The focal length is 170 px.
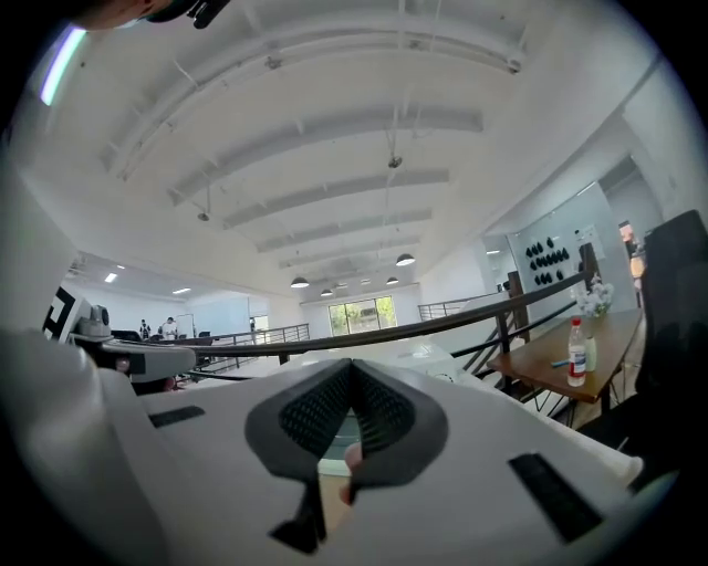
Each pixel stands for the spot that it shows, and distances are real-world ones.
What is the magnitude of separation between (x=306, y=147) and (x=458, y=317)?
2.86m

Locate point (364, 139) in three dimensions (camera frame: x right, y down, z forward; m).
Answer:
(0.140, -2.215, 2.190)

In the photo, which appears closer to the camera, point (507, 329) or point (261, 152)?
point (507, 329)

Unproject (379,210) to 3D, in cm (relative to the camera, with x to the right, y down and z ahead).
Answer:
(63.2, -178.9, 413.1)

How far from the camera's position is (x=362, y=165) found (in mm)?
2738

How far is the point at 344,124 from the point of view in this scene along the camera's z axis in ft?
5.97

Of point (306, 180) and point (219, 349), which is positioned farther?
point (306, 180)

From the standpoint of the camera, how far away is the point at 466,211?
297.7 cm

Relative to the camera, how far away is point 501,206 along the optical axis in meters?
2.00

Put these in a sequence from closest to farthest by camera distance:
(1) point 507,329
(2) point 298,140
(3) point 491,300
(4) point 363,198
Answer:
(1) point 507,329, (2) point 298,140, (3) point 491,300, (4) point 363,198

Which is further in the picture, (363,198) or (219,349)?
(363,198)

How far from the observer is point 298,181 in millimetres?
2870

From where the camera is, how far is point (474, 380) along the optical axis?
0.55m

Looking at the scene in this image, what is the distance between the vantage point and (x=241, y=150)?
184.7cm

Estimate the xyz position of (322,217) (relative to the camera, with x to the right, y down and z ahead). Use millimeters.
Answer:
(-852, -1593, 4085)

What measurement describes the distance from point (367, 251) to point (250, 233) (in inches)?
142.82

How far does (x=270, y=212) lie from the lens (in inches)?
132.20

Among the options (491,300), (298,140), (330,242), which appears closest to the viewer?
(298,140)

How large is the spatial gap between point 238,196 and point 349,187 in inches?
89.55

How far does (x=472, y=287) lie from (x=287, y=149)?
15.056 feet

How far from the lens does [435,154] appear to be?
244.8 cm

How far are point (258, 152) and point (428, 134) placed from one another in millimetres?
2555

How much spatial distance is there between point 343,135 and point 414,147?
126.7 centimetres
